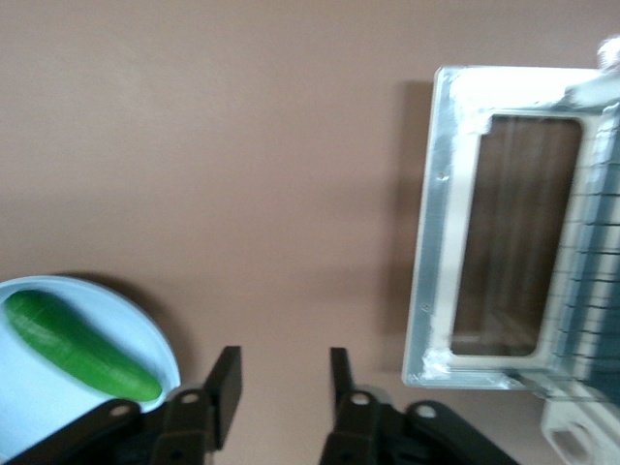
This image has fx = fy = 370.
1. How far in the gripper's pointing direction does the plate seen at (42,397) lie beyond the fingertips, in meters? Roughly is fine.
Approximately 0.21 meters
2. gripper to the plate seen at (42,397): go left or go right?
Left
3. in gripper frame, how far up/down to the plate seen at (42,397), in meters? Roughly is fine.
Down by 0.15 meters
